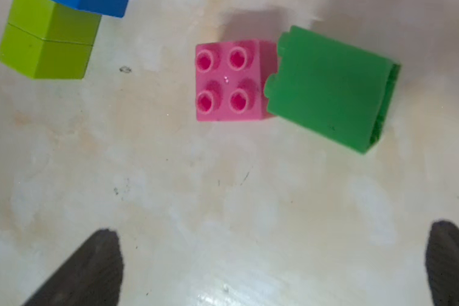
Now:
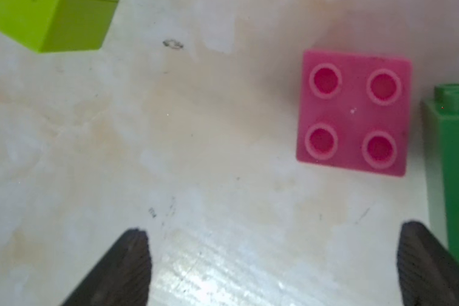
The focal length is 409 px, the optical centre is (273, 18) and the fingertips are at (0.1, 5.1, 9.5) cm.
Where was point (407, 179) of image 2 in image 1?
[261, 124]
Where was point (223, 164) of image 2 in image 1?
[158, 150]
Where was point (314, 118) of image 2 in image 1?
[199, 88]
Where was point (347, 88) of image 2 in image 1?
[216, 64]
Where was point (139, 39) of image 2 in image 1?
[105, 69]
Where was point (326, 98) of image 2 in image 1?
[205, 73]
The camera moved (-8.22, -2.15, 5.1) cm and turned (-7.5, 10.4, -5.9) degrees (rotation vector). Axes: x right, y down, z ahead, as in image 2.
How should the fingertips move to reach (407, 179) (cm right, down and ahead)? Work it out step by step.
In image 1: (261, 124)
Lens distortion: small
Corrected for the turn = (261, 124) rotated by (7.5, -10.4, 5.9) degrees = (179, 65)
Parallax in x = 179 - 407 = -228 px
Pixels from centre = 179 - 273 = -94 px
Depth = (focal length * move right - pixels from centre * move ahead) / parallax = (409 * (-8.22) - (-94) * 5.1) / (-228) = (-3361.98 - (-479.4)) / (-228) = -2882.58 / (-228) = 12.6 cm
Right of the camera ≈ 4.1 cm
Down from the camera ≈ 4.6 cm
Offset = (right, down, depth) - fingertips = (4.1, 4.6, 12.6) - (0.1, 5.1, 9.5) = (4.0, -0.5, 3.1) cm
Would the fingertips close on that exact spot? no
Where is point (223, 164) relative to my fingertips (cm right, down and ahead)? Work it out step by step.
In image 1: (158, 150)
Lens distortion: small
Corrected for the turn = (158, 150) rotated by (7.5, -10.4, 5.9) degrees = (67, 84)
Parallax in x = 67 - 223 = -156 px
Pixels from centre = 67 - 273 = -206 px
Depth = (focal length * move right - pixels from centre * move ahead) / parallax = (409 * (-8.22) - (-206) * 5.1) / (-156) = (-3361.98 - (-1050.6)) / (-156) = -2311.38 / (-156) = 14.8 cm
Right of the camera ≈ -1.8 cm
Down from the camera ≈ 4.9 cm
Offset = (right, down, depth) - fingertips = (-1.8, 4.9, 14.8) - (0.1, 5.1, 9.5) = (-1.9, -0.2, 5.3) cm
Would the fingertips close on that exact spot? no
